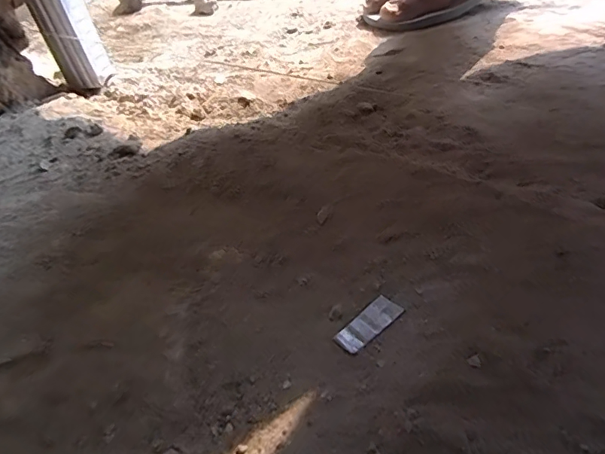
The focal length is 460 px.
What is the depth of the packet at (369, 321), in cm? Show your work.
Edge pixels: (341, 347), (394, 302)
True size ≈ 2.7 cm
Size in the image = sqrt((394 - 341)^2 + (347 - 302)^2) = 70 px
Depth = focal length * true size / size in the image = 460 * 2.7 / 70 = 17.7 cm
